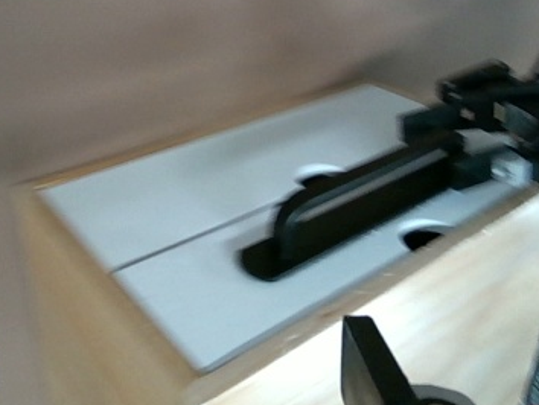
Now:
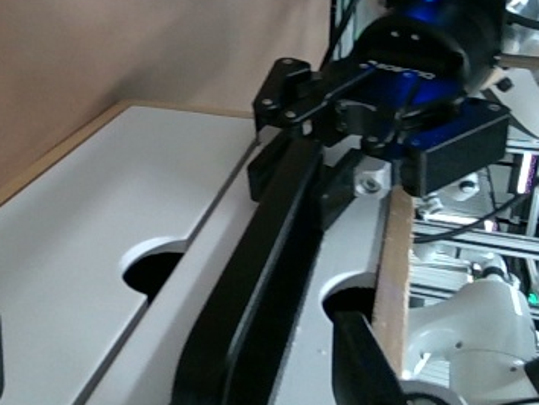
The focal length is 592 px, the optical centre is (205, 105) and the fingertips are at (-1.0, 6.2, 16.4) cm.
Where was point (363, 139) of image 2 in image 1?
[514, 138]
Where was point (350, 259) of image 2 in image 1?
[445, 215]
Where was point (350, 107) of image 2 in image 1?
[511, 109]
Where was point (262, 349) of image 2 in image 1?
[339, 228]
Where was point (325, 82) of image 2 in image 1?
[508, 86]
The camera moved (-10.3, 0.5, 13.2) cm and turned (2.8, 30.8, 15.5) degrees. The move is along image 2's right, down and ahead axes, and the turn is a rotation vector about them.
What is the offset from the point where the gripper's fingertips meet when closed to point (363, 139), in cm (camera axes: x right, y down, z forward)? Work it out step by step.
Same point in image 1: (514, 138)
Lens distortion: small
Without the rotation = (514, 138) rotated by (-2.8, -30.8, -15.5) degrees = (177, 128)
Parallax in x = 177 - 363 = -186 px
Pixels from centre = 177 - 205 = -28 px
Depth = (focal length * move right - pixels from centre * move ahead) / parallax = (592 * (-10.3) - (-28) * 13.2) / (-186) = (-6097.6 - (-369.6)) / (-186) = -5728 / (-186) = 30.8 cm
Right of the camera = (x - centre x) * depth / focal length = (363 - 205) * 30.8 / 592 = 8.2 cm
Down from the camera = (y - centre y) * depth / focal length = (139 - 105) * 30.8 / 592 = 1.8 cm
From the fingertips = (right, down, depth) - fingertips = (8.2, 1.8, 30.8) - (-1.0, 6.2, 16.4) = (9.2, -4.4, 14.4) cm
Between the fingers? no
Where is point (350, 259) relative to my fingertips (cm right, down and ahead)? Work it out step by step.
Same point in image 1: (445, 215)
Lens distortion: small
Without the rotation = (445, 215) rotated by (-2.8, -30.8, -15.5) degrees = (141, 214)
Parallax in x = 141 - 350 = -209 px
Pixels from centre = 141 - 205 = -64 px
Depth = (focal length * move right - pixels from centre * move ahead) / parallax = (592 * (-10.3) - (-64) * 13.2) / (-209) = (-6097.6 - (-844.8)) / (-209) = -5252.8 / (-209) = 25.1 cm
Right of the camera = (x - centre x) * depth / focal length = (350 - 205) * 25.1 / 592 = 6.1 cm
Down from the camera = (y - centre y) * depth / focal length = (259 - 105) * 25.1 / 592 = 6.5 cm
From the fingertips = (right, down, depth) - fingertips = (6.1, 6.5, 25.1) - (-1.0, 6.2, 16.4) = (7.1, 0.3, 8.7) cm
Between the fingers? no
